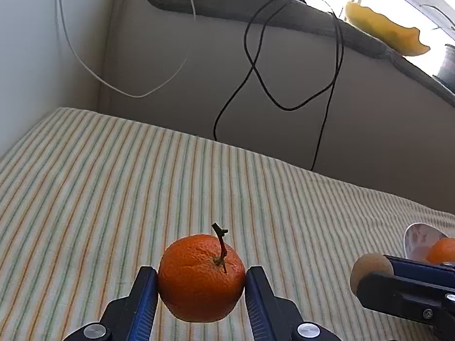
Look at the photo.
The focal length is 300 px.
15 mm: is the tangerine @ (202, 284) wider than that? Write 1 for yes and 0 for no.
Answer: 1
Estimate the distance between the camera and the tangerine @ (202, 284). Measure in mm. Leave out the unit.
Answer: 107
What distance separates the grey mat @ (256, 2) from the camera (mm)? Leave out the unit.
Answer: 376
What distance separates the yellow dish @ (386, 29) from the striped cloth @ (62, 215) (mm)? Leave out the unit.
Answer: 575
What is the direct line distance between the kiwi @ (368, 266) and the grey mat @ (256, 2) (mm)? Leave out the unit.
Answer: 409
